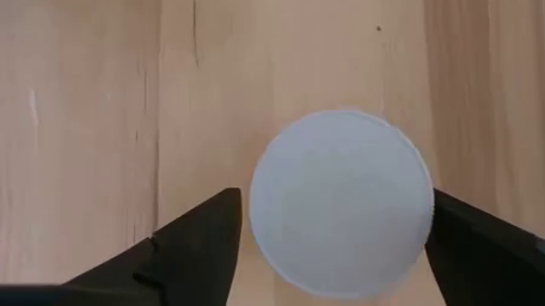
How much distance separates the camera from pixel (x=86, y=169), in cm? around 16.2 centimetres
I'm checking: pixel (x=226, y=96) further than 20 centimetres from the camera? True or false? false
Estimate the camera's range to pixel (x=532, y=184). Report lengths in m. around 0.158 metres
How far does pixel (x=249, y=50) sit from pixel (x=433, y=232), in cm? around 10.4 centimetres
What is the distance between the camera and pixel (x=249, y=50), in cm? around 16.2 centimetres
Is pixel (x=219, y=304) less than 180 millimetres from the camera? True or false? true
